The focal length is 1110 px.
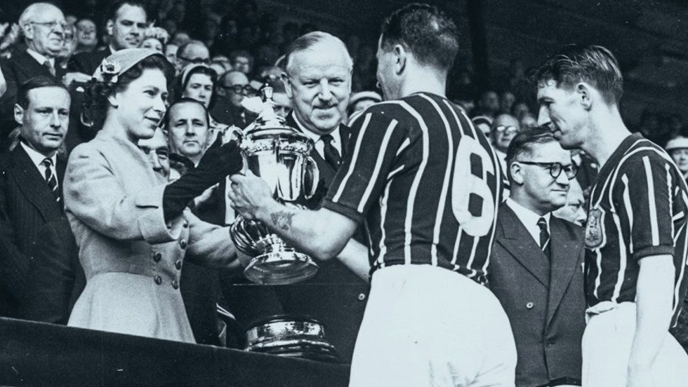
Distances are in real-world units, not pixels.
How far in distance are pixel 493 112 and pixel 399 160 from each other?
7.11 m

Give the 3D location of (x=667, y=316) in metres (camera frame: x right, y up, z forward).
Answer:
(0.86, -0.33, 2.98)

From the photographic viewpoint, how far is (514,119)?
8491 millimetres

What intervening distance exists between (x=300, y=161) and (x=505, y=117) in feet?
16.3

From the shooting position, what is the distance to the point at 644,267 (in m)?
3.07

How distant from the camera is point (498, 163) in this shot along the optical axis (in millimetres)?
3029

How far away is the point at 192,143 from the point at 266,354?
97.0 inches

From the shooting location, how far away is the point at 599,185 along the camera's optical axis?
3317 millimetres

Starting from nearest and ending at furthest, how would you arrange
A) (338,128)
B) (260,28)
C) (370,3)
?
(338,128)
(260,28)
(370,3)

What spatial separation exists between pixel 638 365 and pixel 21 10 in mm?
6906

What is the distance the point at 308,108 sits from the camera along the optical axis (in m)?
4.53

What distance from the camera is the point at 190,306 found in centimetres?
440

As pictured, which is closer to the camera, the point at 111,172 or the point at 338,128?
the point at 111,172

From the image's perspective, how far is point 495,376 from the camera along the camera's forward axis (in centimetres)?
279

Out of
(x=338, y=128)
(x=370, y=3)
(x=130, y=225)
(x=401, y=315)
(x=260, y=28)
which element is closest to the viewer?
(x=401, y=315)

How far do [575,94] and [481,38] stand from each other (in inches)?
358

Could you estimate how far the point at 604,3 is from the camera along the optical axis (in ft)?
45.3

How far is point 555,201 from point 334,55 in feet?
3.88

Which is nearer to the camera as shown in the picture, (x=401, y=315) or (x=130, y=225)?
(x=401, y=315)

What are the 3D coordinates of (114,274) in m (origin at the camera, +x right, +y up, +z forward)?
(-0.71, -0.25, 3.46)

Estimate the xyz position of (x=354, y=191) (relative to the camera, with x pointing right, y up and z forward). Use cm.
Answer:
(3, 0, 283)

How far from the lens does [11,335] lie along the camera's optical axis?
284cm

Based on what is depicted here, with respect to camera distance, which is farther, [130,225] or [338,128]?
[338,128]
